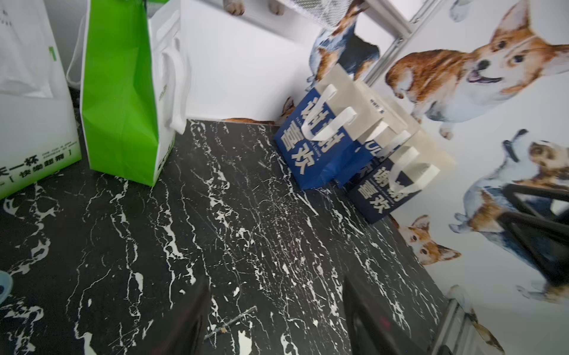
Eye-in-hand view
From the fingertips, how far forward (along the gripper axis) is the blue-and-beige fabric bags at pixel (319, 153)? Answer: 16.6 inches.
L/R offset to the blue-and-beige fabric bags at pixel (319, 153) from the tips? Answer: 4.2 inches right.
